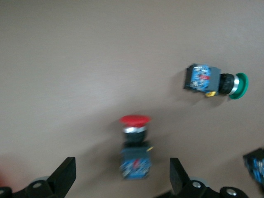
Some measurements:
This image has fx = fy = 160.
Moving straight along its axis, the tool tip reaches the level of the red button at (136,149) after 4.0 centimeters.
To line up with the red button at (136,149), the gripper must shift right.
